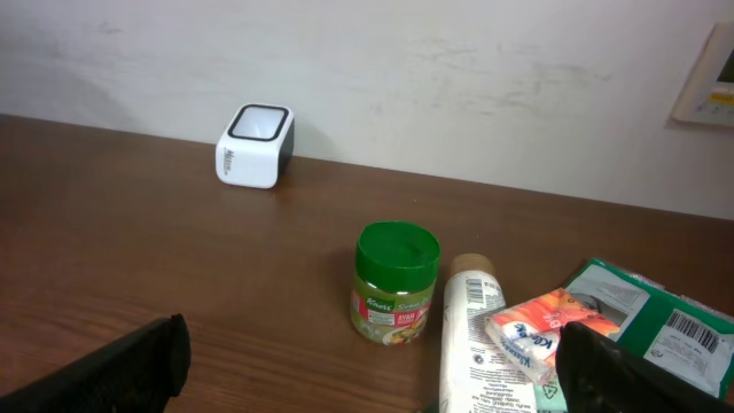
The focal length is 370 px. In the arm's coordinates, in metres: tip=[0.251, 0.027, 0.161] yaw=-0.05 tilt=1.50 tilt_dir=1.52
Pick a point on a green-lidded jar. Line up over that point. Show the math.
Green-lidded jar: at (398, 250)
Where the gripper would land: below the picture
Gap right in the picture ≈ 0.031 m
Gap up in the picture ≈ 0.168 m
Picture right, in the arm's axes = (cos(yaw), sin(yaw)) = (cos(-0.05), sin(-0.05)) = (0.999, -0.050)
Picture up, in the arm's axes = (-sin(yaw), cos(yaw)) = (0.050, 0.999)
Move = gap right × picture right + gap up × picture up = 0.031 × (0.999, -0.050) + 0.168 × (0.050, 0.999) = (0.039, 0.166) m
New position = tip + move = (0.251, 0.027) + (0.039, 0.166) = (0.290, 0.193) m
Distance to move = √(0.039² + 0.166²) = 0.171 m
Lined up before moving (within 0.02 m)? 0.171 ≥ 0.02, so no
